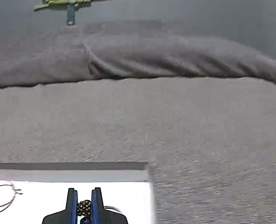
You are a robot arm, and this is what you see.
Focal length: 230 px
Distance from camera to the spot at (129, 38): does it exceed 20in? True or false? True.
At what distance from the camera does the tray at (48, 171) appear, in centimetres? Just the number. 30.8
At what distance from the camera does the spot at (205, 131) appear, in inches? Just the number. 17.2
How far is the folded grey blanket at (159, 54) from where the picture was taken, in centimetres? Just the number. 74.4
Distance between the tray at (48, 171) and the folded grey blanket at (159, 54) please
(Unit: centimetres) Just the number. 55.7
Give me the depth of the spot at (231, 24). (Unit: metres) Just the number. 2.157
